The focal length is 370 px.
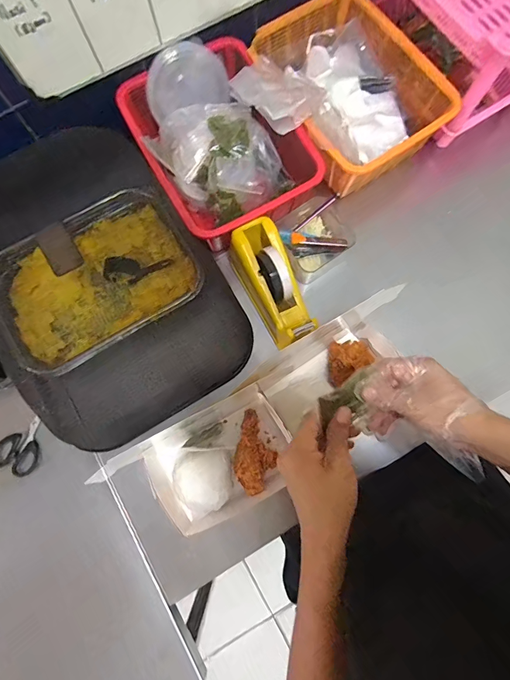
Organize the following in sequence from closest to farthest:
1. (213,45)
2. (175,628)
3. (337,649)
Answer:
(337,649) < (175,628) < (213,45)

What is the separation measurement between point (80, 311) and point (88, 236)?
0.393ft

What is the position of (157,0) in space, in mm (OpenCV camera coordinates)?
(-129, -448, 484)

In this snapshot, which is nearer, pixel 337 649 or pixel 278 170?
pixel 337 649

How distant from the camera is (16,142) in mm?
527

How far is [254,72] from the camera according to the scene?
0.541m

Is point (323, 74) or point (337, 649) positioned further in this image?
point (323, 74)

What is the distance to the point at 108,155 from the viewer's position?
582 millimetres

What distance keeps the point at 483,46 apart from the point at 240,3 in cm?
35.2

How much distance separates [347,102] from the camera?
0.607 m

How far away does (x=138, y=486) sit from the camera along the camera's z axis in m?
0.561

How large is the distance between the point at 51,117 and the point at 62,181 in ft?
0.280

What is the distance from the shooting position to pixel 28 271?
572mm

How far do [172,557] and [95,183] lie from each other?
0.592 metres

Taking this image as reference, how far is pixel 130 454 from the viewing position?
1.603ft

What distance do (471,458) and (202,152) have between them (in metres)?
0.538

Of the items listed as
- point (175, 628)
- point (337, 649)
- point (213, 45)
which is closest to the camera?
point (337, 649)

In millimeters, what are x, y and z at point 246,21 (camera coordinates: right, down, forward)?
(-13, -501, 578)

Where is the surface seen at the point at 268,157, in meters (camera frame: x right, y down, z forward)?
(0.021, -0.287, 0.575)

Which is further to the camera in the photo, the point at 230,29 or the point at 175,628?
the point at 230,29

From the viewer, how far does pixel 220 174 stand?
594 mm

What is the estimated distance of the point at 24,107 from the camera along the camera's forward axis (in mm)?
515

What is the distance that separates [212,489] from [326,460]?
0.204 m
